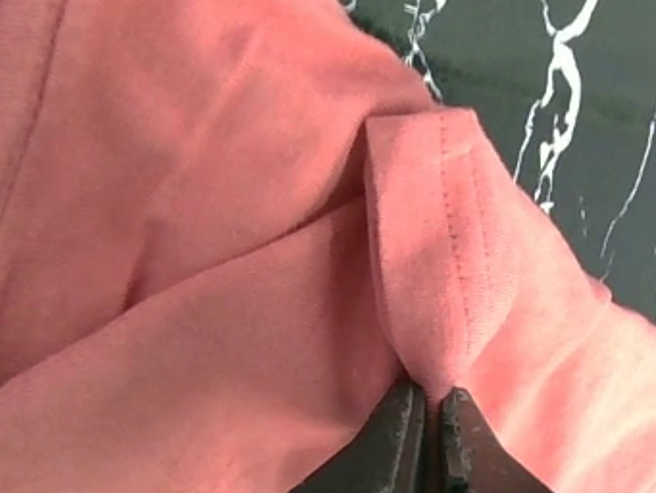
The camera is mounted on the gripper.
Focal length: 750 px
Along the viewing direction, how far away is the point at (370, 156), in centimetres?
Looks like 14.5 cm.
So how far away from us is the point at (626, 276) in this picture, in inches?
9.5 in from the camera.
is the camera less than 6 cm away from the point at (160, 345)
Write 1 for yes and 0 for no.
0
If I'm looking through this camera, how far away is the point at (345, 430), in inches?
Around 6.4 in.
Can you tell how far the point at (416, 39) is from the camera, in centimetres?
16.5 cm or so.
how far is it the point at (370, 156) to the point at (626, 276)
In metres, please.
Around 0.136 m, point to point.
